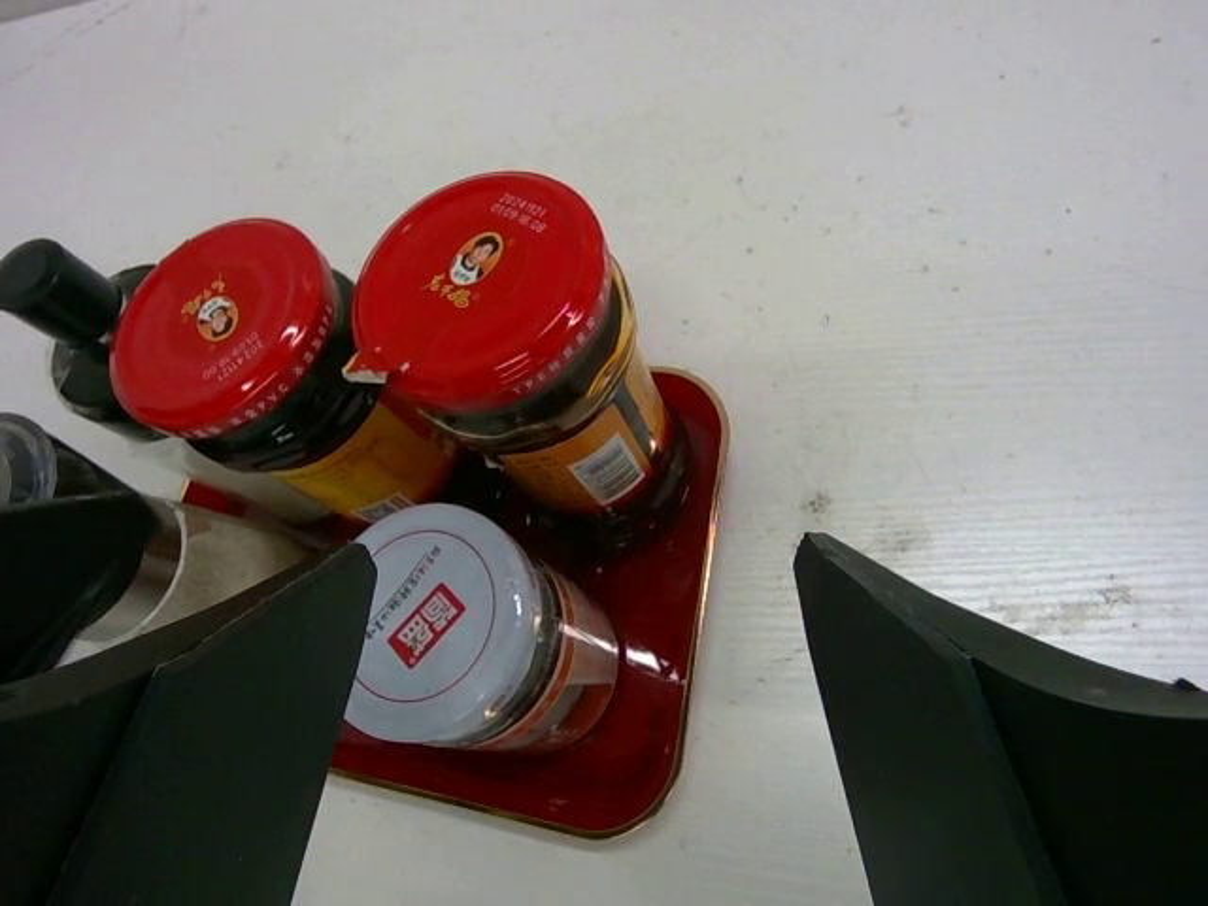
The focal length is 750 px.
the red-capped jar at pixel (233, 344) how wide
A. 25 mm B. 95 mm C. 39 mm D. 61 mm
D
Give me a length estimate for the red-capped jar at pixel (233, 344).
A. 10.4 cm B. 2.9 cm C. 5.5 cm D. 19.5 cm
A
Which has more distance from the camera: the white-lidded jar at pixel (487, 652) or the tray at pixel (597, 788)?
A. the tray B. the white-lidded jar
A
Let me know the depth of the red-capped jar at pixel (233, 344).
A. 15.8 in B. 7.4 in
B
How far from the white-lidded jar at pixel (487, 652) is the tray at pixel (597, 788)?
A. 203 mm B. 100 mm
B
